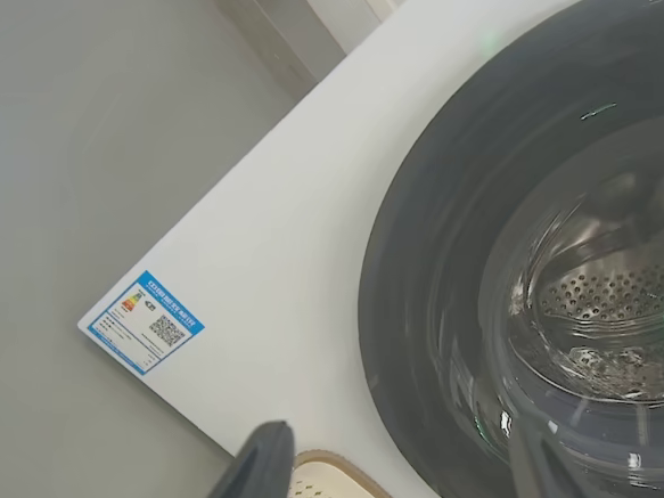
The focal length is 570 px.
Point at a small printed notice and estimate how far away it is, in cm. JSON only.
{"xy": [146, 325], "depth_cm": 51.3}
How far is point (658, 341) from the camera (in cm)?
49.0
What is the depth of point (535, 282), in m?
0.460
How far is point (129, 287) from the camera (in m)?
0.493
